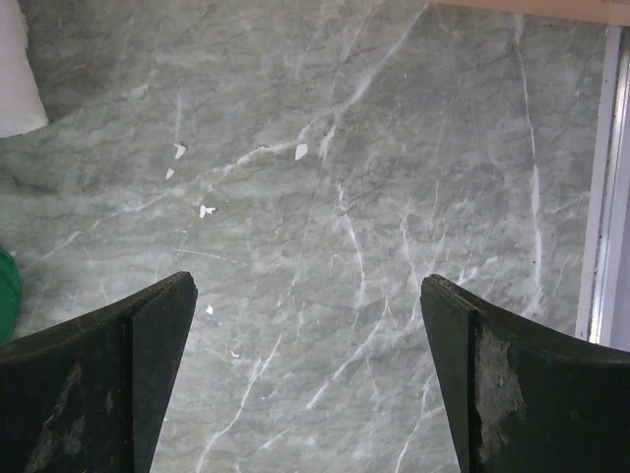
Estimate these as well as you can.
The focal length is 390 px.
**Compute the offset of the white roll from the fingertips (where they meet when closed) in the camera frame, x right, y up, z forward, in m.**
(-0.177, 0.089, 0.081)

